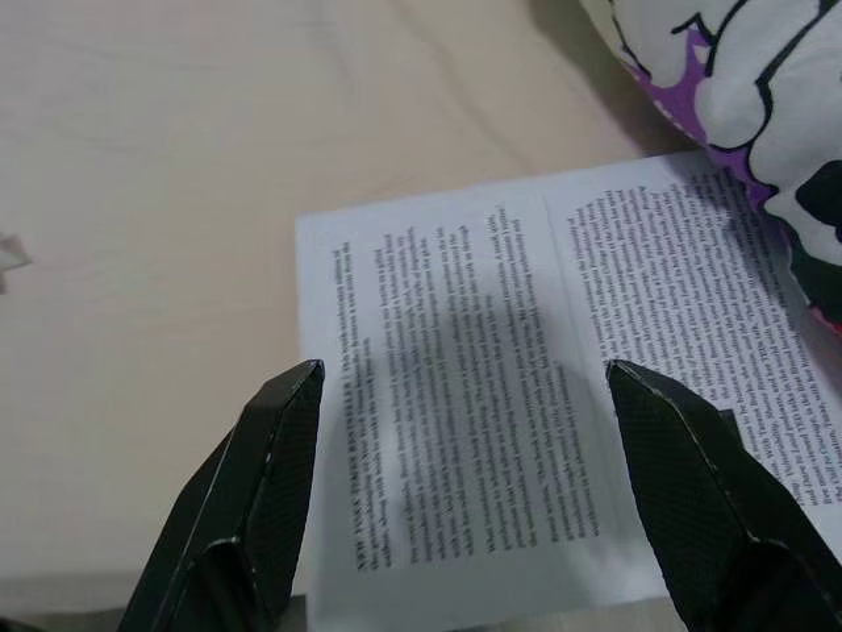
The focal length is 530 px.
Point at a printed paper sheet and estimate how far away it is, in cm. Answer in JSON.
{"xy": [526, 421], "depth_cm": 16.2}
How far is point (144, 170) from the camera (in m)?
0.216
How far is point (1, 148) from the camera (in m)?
0.226
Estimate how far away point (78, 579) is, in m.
0.180
